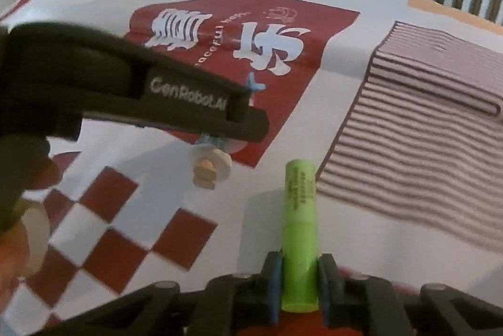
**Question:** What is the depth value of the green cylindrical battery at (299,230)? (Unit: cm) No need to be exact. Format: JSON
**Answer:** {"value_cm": 14}

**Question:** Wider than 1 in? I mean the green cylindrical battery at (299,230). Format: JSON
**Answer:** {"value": false}

